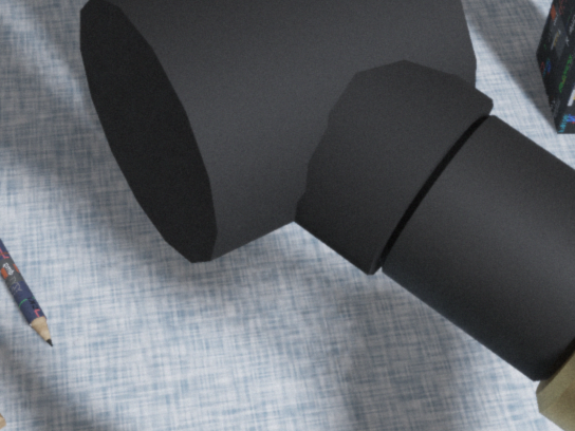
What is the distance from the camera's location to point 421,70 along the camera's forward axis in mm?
367

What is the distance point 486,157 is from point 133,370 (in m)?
0.39

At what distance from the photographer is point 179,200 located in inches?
14.85

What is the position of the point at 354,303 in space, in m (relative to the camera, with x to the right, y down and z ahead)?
(0.045, 0.059, 0.726)

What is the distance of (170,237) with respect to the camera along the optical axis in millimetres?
405

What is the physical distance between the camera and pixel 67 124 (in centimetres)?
81.2

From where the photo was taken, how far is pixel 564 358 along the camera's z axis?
0.35m

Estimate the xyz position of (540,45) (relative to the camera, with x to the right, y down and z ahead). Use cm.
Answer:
(20.4, -13.6, 87.1)

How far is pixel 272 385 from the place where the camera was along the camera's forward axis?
0.69 m

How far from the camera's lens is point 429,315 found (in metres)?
0.72

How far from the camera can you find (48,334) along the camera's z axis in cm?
69.1

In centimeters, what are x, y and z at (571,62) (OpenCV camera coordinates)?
(20.9, -11.2, 79.7)

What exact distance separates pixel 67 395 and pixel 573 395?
15.83 inches

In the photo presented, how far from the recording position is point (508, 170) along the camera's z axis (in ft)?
1.16
